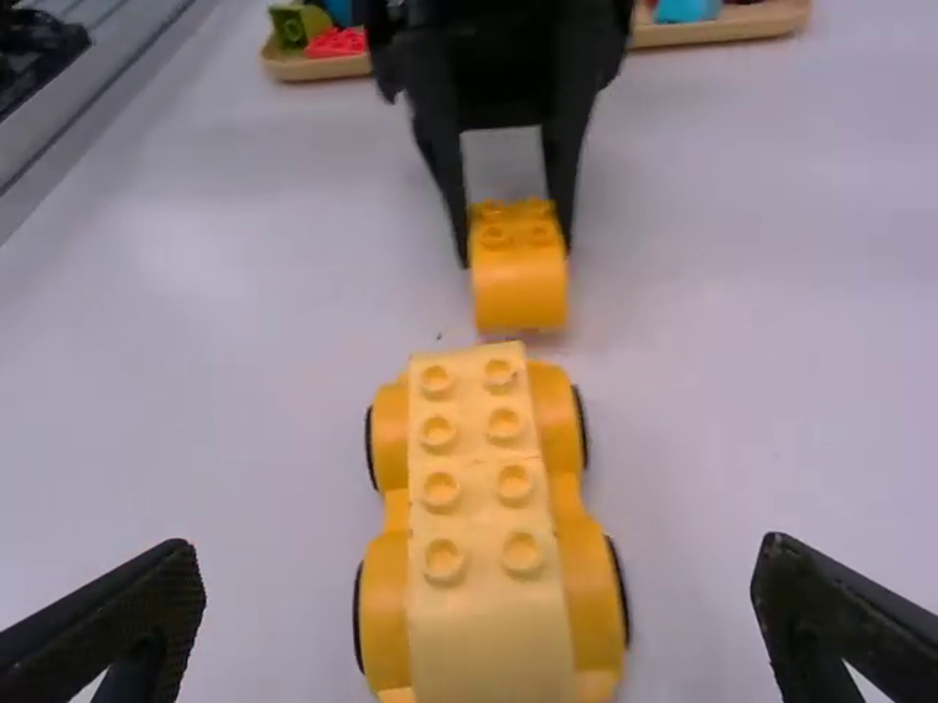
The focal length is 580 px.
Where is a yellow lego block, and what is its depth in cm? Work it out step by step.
Position in the image: (516, 240)
Opposite edges: (470, 269), (565, 262)
Size in the image = sqrt((565 - 470)^2 + (269 - 262)^2) = 95 px
Physical size: about 3.2 cm
Distance = focal length * physical size / size in the image = 580 * 3.2 / 95 = 19.5 cm
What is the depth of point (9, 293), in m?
0.261
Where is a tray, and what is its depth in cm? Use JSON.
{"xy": [287, 72], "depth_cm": 38.6}
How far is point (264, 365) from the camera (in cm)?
21.6
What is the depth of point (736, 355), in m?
0.198
